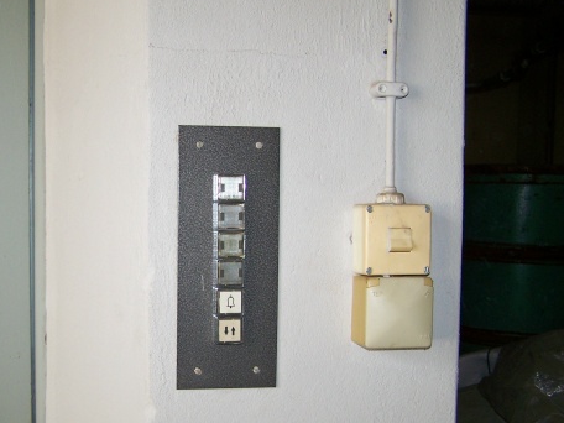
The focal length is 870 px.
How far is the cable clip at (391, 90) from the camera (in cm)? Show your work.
Edge pixels: (369, 89), (409, 89)
Actual span ≈ 3.8 cm
Apparent span = 409 - 369 = 40 px
Distance = focal length * actual span / apparent span = 870 * 3.8 / 40 = 82.7 cm
